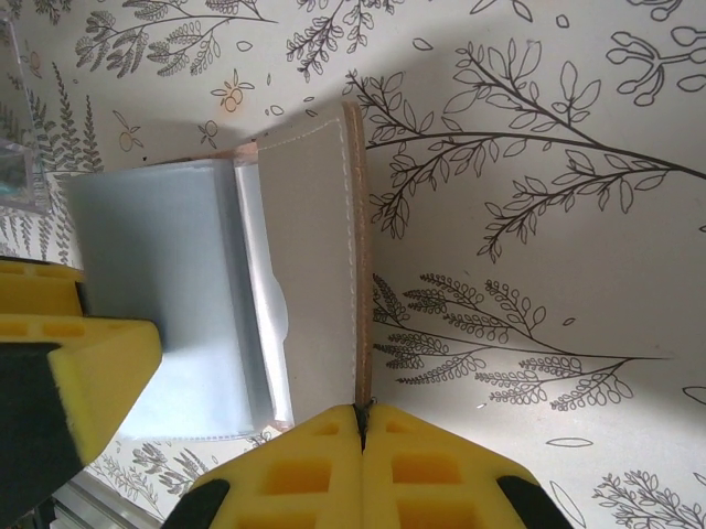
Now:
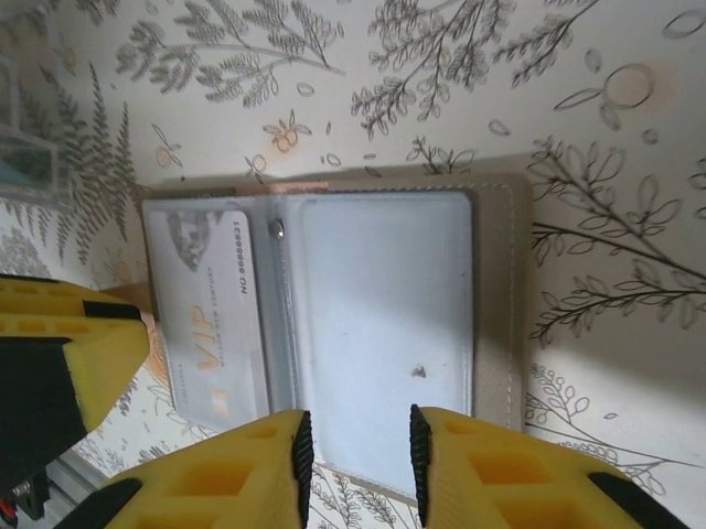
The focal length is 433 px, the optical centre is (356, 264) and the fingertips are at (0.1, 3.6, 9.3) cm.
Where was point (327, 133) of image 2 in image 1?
[268, 85]
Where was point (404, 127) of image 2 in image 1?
[336, 63]
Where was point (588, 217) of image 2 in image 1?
[517, 116]
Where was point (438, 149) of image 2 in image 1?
[369, 78]
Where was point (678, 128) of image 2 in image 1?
[587, 7]
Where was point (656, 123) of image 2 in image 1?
[566, 7]
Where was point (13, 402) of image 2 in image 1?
out of view
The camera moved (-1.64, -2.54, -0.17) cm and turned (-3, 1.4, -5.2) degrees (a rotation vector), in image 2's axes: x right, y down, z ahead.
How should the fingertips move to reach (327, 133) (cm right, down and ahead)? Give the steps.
In image 1: (268, 85)
Lens distortion: small
With the camera's turn undone = (268, 85) rotated by (3, -1.4, 5.2) degrees = (273, 49)
Parallax in y = 49 − 133 = -84 px
Pixels from centre = 49 − 264 = -215 px
Depth = (focal length × move down − pixels from centre × move ahead) ÷ parallax = (433 × (-2.54) − (-215) × (-0.17)) ÷ (-84) = (-1099.82 − 36.55) ÷ (-84) = -1136.37 ÷ (-84) = 13.5 cm
Right of the camera = (x − centre x) × depth ÷ focal length = (327 − 356) × 13.5 ÷ 433 = -0.9 cm
Down from the camera = (y − centre y) × depth ÷ focal length = (133 − 264) × 13.5 ÷ 433 = -4.1 cm
Offset = (right, down, depth) − fingertips = (-0.9, -4.1, 13.5) − (0.1, 3.6, 9.3) = (-1.0, -7.7, 4.2) cm
Between the fingers? no
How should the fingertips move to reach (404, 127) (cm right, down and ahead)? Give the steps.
In image 1: (336, 63)
Lens distortion: small
With the camera's turn undone = (336, 63) rotated by (3, -1.4, 5.2) degrees = (345, 33)
Parallax in y = 33 − 127 = -94 px
Pixels from centre = 33 − 264 = -231 px
Depth = (focal length × move down − pixels from centre × move ahead) ÷ parallax = (433 × (-2.54) − (-231) × (-0.17)) ÷ (-94) = (-1099.82 − 39.27) ÷ (-94) = -1139.09 ÷ (-94) = 12.1 cm
Right of the camera = (x − centre x) × depth ÷ focal length = (404 − 356) × 12.1 ÷ 433 = 1.3 cm
Down from the camera = (y − centre y) × depth ÷ focal length = (127 − 264) × 12.1 ÷ 433 = -3.8 cm
Offset = (right, down, depth) − fingertips = (1.3, -3.8, 12.1) − (0.1, 3.6, 9.3) = (1.2, -7.4, 2.8) cm
Between the fingers? no
